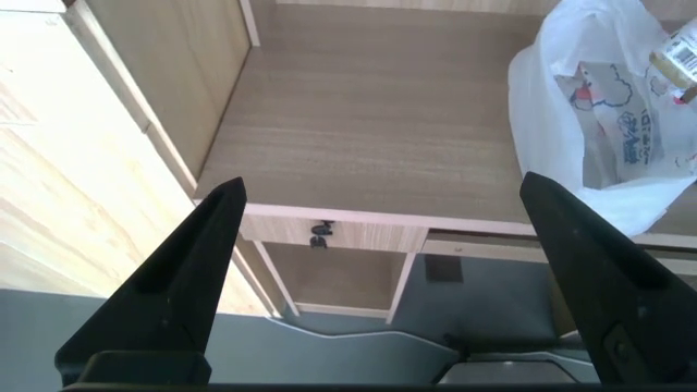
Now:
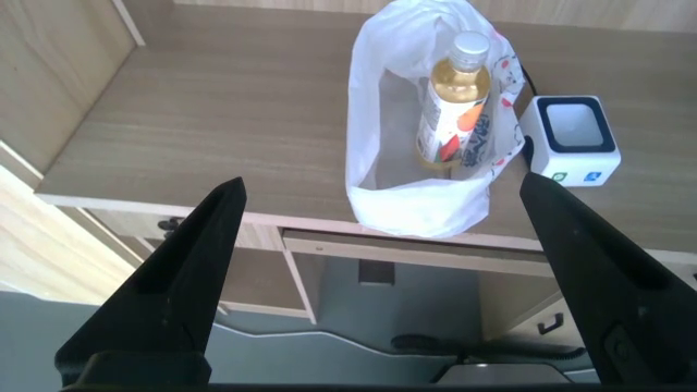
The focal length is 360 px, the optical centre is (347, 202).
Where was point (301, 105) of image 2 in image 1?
[438, 105]
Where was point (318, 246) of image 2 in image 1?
[457, 247]
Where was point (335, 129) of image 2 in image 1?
[480, 129]
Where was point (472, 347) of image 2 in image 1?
[549, 344]
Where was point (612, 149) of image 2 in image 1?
out of view
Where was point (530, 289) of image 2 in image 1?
hidden
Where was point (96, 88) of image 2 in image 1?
[226, 90]
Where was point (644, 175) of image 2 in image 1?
out of view
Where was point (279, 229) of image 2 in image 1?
[429, 230]
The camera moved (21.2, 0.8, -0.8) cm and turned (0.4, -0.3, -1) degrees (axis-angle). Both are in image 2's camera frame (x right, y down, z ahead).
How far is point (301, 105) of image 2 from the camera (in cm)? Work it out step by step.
Match in image 1: (438, 105)
Lens distortion: small
With the camera's turn undone = (438, 105) rotated by (-0.4, 0.3, 1) degrees = (441, 109)
Parallax in x = 441 - 301 = 140 px
Pixels from centre = 441 - 347 = 94 px
Depth = (focal length * move right - pixels from centre * move ahead) / parallax = (360 * 21.2 - 94 * (-0.8)) / 140 = (7632 - (-75.2)) / 140 = 7707.2 / 140 = 55.1 cm
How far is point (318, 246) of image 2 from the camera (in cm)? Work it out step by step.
Match in image 1: (457, 247)
Lens distortion: small
With the camera's turn undone = (457, 247) rotated by (-0.4, 0.3, 1) degrees = (458, 252)
Parallax in x = 458 - 318 = 140 px
Pixels from centre = 458 - 347 = 111 px
Depth = (focal length * move right - pixels from centre * move ahead) / parallax = (360 * 21.2 - 111 * (-0.8)) / 140 = (7632 - (-88.8)) / 140 = 7720.8 / 140 = 55.1 cm
